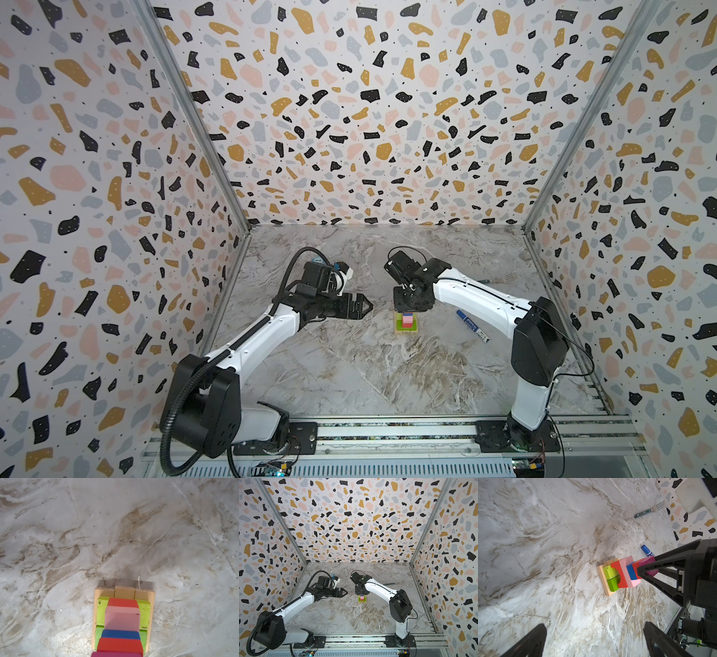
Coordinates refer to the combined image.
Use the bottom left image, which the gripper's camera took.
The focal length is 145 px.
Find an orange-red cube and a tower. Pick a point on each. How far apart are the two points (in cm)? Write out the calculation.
Orange-red cube: pixel (119, 644), depth: about 9.8 cm
Tower: pixel (121, 620), depth: about 11.7 cm
Difference across the image: about 1.1 cm
Depth difference = 11.7 - 9.8 = 1.9 cm
Straight-line distance = sqrt(difference across the image^2 + depth difference^2) = sqrt(1.1^2 + 1.9^2) = 2.2 cm
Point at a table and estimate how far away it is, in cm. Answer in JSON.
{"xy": [4, 569], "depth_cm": 19.3}
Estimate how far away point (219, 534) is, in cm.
17.6
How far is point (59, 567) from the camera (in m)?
0.19
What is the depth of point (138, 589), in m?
0.18
